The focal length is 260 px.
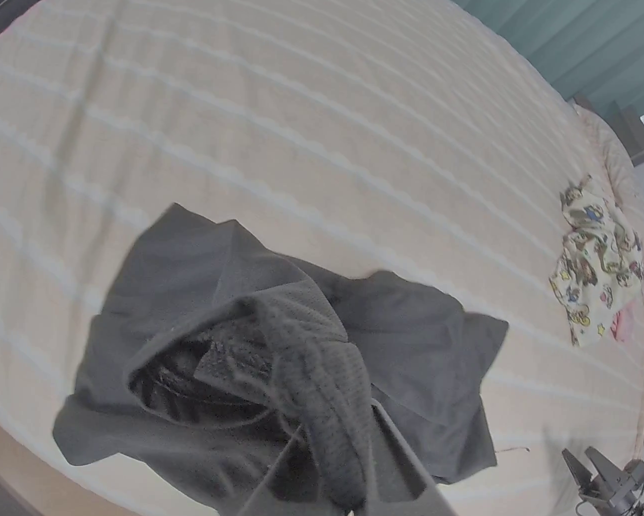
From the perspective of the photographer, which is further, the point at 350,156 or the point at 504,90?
the point at 504,90

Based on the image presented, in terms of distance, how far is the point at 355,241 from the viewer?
0.842 feet

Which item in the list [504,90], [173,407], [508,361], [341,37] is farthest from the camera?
[504,90]

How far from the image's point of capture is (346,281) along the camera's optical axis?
0.230 m

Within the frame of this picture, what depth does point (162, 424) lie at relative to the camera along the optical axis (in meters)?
0.154

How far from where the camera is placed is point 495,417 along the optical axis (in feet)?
0.814

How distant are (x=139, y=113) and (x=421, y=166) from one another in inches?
13.27

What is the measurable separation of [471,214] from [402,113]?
0.173m

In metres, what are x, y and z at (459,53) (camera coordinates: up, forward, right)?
(0.494, 0.472, 0.315)

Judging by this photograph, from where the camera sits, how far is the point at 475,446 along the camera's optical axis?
0.682 ft

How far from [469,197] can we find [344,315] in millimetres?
257

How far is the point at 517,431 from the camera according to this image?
25.1cm

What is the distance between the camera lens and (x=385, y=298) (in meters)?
0.223

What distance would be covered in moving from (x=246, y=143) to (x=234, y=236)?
0.377 feet

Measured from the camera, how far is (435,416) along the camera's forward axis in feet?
0.677

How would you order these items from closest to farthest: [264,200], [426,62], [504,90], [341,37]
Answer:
1. [264,200]
2. [341,37]
3. [426,62]
4. [504,90]

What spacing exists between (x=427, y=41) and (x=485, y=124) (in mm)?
241

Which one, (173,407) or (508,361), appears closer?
(173,407)

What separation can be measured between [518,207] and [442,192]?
0.582ft

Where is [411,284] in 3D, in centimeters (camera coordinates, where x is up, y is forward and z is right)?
(-2.5, 24.3, 8.7)

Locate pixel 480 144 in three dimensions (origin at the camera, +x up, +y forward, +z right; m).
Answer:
(0.196, 0.373, 0.266)

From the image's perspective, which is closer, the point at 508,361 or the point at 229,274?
the point at 229,274

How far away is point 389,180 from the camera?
0.953ft
